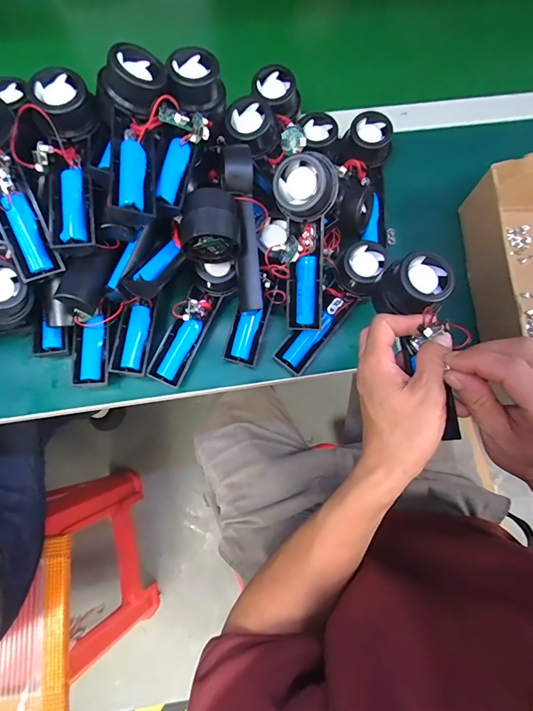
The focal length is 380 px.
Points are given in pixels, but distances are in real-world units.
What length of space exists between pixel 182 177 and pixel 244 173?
5.7 cm

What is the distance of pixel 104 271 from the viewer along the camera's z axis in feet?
1.16

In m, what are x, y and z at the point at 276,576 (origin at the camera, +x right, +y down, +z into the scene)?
(0.008, 0.185, 0.316)

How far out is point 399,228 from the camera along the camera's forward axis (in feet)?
1.55

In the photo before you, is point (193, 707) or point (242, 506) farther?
point (242, 506)

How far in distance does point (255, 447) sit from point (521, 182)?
18.30 inches

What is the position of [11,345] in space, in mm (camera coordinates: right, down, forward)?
(-272, -11, 403)

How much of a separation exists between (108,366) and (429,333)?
300mm

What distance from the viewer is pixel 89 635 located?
69.5 centimetres

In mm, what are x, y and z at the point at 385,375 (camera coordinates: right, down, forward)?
(91, 15, 289)

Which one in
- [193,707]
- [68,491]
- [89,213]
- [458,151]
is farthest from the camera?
[68,491]

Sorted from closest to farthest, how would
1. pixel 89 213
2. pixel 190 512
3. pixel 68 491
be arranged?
1. pixel 89 213
2. pixel 68 491
3. pixel 190 512

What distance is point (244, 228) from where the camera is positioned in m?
0.35

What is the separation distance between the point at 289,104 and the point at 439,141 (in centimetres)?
20.7

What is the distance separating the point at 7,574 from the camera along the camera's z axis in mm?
472

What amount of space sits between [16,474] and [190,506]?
551 millimetres

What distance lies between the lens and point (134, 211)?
0.990 ft

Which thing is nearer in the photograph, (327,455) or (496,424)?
(496,424)

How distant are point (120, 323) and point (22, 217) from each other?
0.12 m

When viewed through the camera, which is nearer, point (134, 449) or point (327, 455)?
point (327, 455)

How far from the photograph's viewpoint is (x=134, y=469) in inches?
40.55

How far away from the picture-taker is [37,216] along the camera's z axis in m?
0.34

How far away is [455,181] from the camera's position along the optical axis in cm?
47.7
